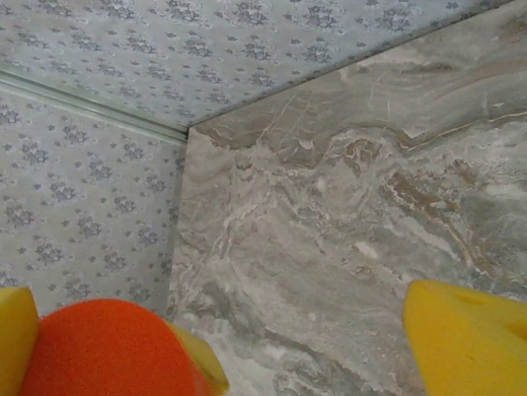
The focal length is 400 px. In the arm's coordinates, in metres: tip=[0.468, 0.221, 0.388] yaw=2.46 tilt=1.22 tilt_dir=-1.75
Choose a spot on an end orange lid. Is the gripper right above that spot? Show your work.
End orange lid: at (97, 347)
Where the gripper would land: right of the picture
Gap right in the picture ≈ -0.022 m
Gap up in the picture ≈ -0.009 m
Picture right, in the arm's axes = (cos(yaw), sin(yaw)) = (cos(2.46), sin(2.46)) = (-0.777, 0.630)
Picture up, in the arm's axes = (-sin(yaw), cos(yaw)) = (-0.630, -0.777)
Move = gap right * picture right + gap up * picture up = -0.022 * (-0.777, 0.630) + (-0.009) * (-0.630, -0.777) = (0.023, -0.007) m
Target = tip + move = (0.468, 0.221) + (0.023, -0.007) = (0.491, 0.214) m
Distance to move = sqrt(0.023^2 + (-0.007)^2) = 0.024 m
Lined up (within 0.02 m)? 0.024 >= 0.02, so no
